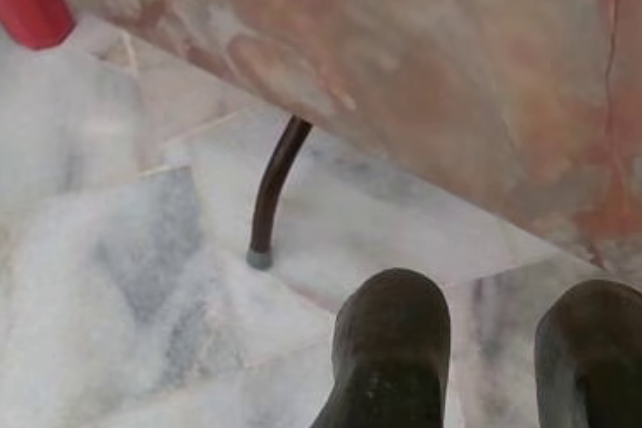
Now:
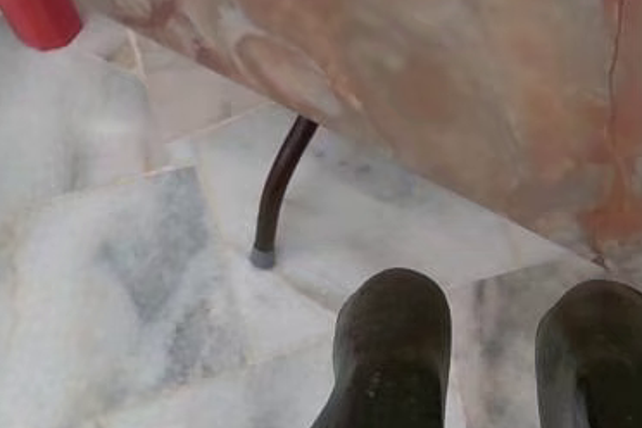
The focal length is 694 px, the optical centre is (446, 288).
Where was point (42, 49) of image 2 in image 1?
[34, 48]
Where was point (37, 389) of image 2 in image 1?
[33, 392]
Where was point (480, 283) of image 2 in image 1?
[478, 283]
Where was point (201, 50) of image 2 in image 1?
[191, 50]
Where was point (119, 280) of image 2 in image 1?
[115, 282]
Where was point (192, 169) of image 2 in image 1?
[187, 169]
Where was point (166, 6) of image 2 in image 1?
[156, 5]
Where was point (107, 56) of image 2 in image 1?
[101, 54]
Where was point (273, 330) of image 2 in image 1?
[270, 331]
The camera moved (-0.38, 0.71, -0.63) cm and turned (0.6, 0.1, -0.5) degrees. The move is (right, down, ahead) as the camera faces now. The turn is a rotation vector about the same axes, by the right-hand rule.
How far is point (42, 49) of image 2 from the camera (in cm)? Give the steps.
In image 1: (34, 48)
Lens distortion: too large to triangulate
Depth by eye ~ 86.4 cm
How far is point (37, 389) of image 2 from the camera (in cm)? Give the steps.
In image 1: (33, 392)
Lens distortion: too large to triangulate
Depth by eye ~ 68.3 cm
